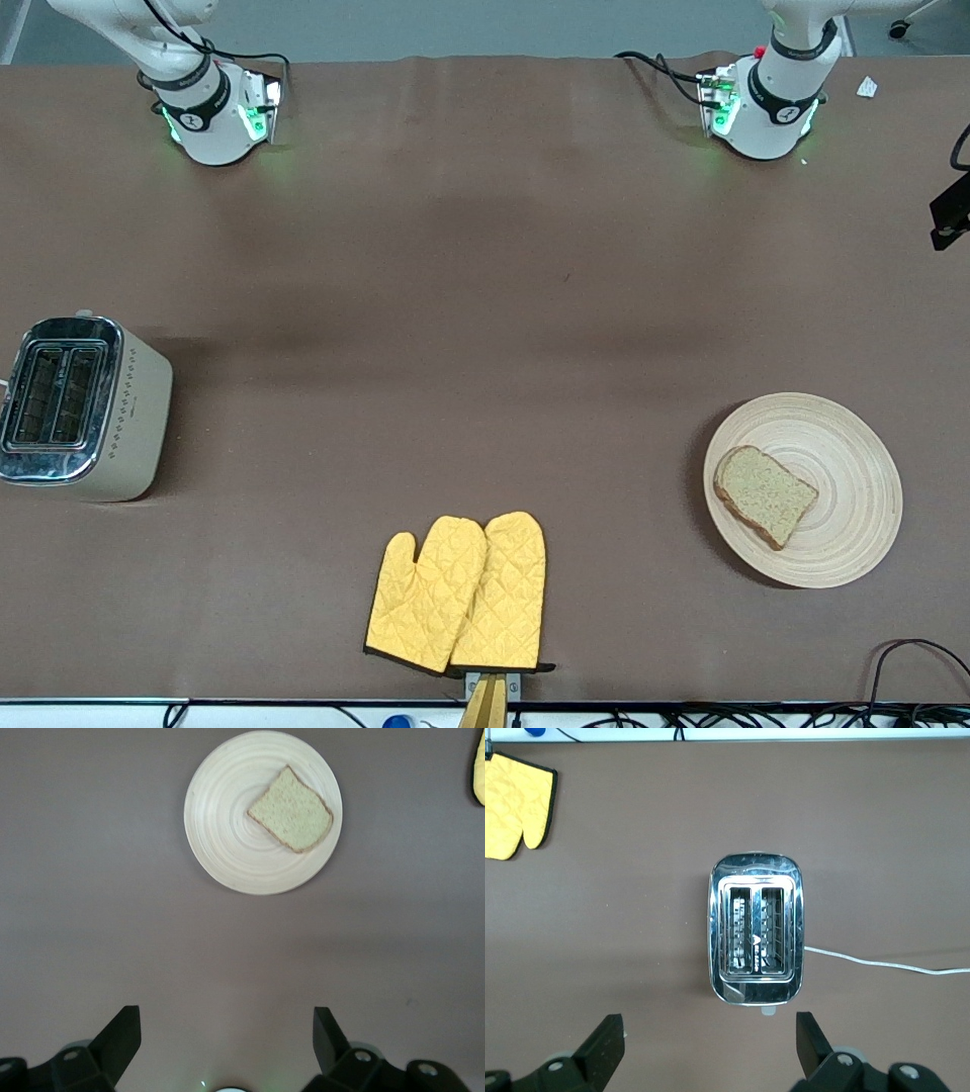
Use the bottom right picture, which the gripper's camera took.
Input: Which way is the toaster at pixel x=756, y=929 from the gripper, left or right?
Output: right
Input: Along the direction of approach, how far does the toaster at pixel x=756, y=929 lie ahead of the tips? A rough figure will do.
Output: 31 cm
